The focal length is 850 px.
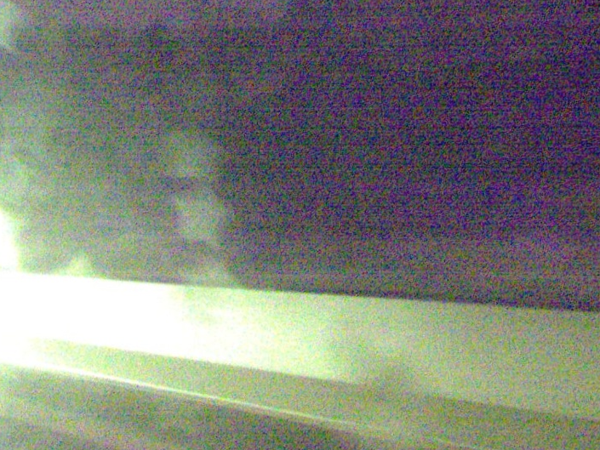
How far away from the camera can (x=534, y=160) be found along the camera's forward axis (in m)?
34.1

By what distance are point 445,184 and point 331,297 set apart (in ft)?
105

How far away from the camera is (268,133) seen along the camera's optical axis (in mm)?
45379

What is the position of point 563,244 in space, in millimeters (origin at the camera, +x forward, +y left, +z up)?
(29635, -8954, -651)

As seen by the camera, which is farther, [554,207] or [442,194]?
[442,194]

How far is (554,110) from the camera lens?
34636 mm

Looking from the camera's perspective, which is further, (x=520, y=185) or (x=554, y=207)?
(x=520, y=185)

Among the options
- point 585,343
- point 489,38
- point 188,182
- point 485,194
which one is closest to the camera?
point 585,343

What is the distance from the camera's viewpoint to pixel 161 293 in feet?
24.1

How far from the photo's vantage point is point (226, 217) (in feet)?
142

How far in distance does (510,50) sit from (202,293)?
115 feet

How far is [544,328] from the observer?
5196 mm

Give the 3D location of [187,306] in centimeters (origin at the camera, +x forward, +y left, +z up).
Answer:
(713, 95, -67)

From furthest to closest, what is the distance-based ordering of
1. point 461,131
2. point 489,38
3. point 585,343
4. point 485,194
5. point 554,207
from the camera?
point 461,131 > point 489,38 > point 485,194 > point 554,207 > point 585,343

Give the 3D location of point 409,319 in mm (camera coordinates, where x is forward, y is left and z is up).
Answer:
(5749, -723, -612)

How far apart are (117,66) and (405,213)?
2776 cm

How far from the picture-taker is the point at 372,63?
210ft

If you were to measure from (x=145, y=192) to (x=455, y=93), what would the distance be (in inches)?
768

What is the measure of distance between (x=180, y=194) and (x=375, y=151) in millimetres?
12255

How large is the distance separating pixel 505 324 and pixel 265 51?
38546mm

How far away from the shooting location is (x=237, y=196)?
4386 centimetres

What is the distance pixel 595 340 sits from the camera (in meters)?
4.96

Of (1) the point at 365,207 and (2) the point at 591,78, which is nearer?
(1) the point at 365,207
